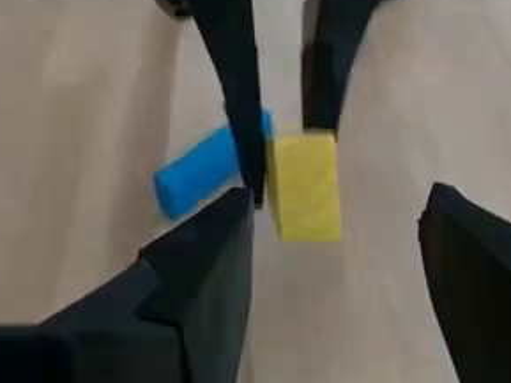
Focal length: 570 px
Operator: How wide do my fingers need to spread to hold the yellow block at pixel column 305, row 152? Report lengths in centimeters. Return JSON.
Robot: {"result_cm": 1.9}
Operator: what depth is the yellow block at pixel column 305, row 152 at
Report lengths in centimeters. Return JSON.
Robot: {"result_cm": 15.5}
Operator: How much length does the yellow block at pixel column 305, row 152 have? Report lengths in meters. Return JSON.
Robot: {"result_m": 0.029}
